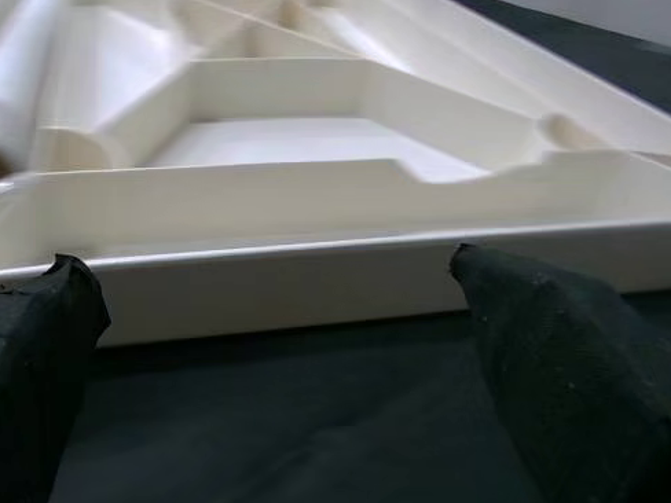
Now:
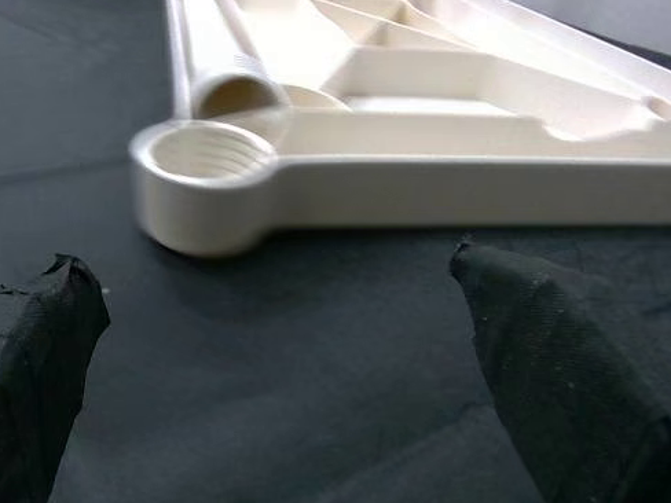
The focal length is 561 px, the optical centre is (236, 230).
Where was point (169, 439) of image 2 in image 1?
out of view
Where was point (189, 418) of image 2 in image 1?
out of view
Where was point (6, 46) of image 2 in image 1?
out of view
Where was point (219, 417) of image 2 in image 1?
out of view
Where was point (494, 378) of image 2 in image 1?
on the gripper
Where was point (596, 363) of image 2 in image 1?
on the gripper
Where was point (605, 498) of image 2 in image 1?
on the gripper
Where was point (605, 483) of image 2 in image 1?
on the gripper
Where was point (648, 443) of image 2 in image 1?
on the gripper
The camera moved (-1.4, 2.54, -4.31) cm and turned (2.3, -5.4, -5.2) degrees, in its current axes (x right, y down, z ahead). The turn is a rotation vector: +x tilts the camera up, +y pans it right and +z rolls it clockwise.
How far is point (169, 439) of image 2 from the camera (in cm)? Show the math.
Same point in image 1: out of view, so can't triangulate
Depth by eye ~ 15.1 cm
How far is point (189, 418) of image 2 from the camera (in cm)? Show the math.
Same point in image 1: out of view, so can't triangulate
Depth by eye ~ 15.7 cm
